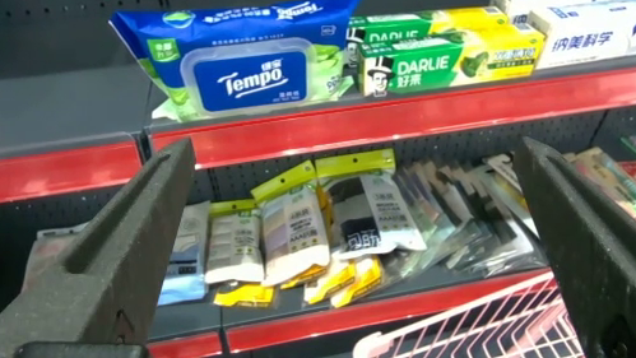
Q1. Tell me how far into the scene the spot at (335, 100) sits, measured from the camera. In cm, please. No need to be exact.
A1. Close to 44 cm.

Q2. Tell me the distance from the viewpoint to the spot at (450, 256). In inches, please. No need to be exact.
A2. About 39 in from the camera.

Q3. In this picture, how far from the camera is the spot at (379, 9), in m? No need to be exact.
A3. Roughly 0.62 m.

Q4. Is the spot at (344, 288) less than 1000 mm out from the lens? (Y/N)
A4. Y

